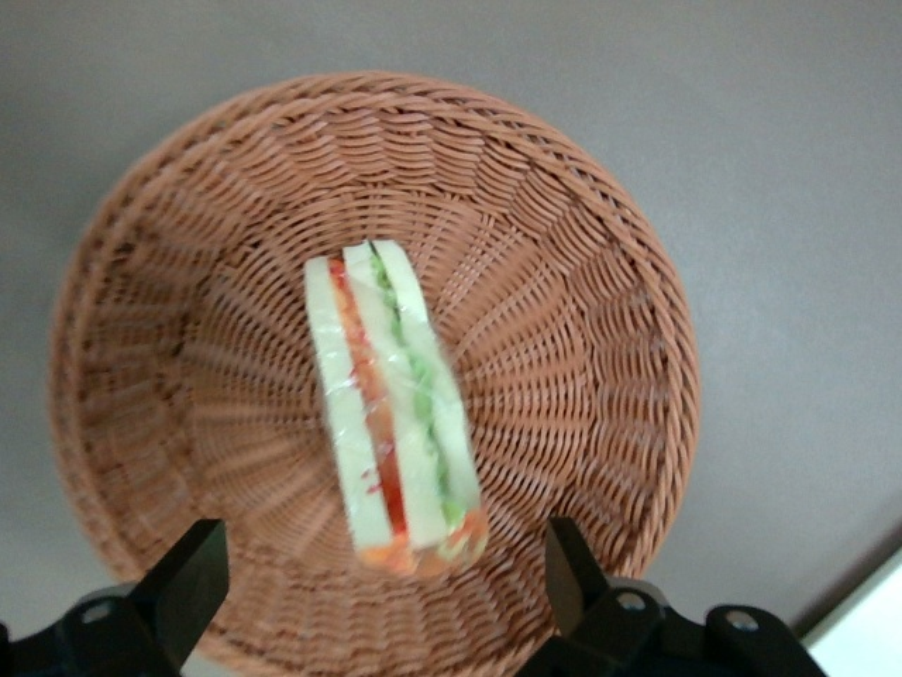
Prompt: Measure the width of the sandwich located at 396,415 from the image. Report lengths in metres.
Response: 0.05 metres

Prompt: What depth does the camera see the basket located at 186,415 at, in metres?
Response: 0.28 metres

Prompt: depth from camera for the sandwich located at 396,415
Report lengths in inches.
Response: 8 inches

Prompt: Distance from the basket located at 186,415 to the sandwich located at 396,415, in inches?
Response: 6 inches

